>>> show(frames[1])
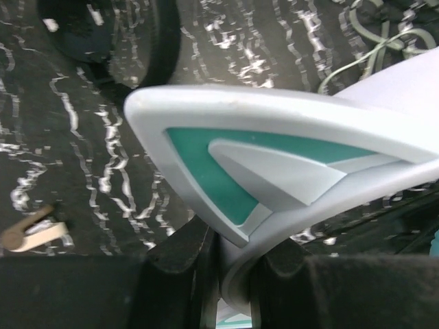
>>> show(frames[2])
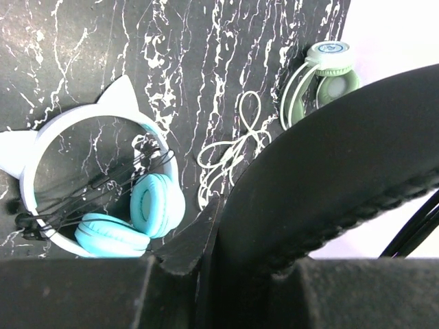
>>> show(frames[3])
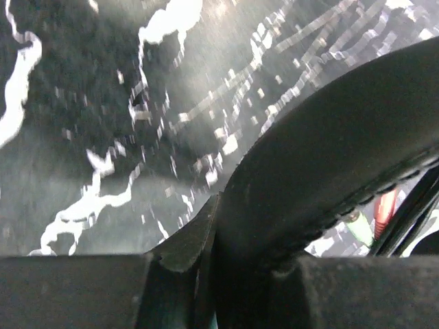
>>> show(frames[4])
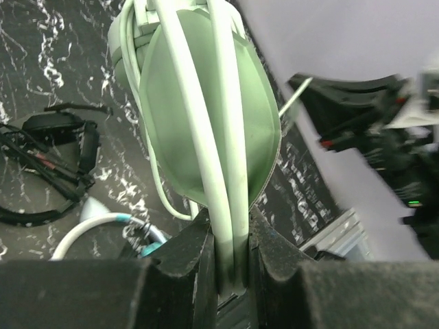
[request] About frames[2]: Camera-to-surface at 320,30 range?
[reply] 67.7 cm
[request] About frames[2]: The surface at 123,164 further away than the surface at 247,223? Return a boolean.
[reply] true
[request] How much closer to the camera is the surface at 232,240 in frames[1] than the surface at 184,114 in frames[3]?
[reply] 4.9 cm
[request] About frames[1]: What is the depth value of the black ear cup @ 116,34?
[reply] 39.8 cm
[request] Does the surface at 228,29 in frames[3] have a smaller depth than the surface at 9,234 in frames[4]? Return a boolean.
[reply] true
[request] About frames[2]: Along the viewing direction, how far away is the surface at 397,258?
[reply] 3.3 cm
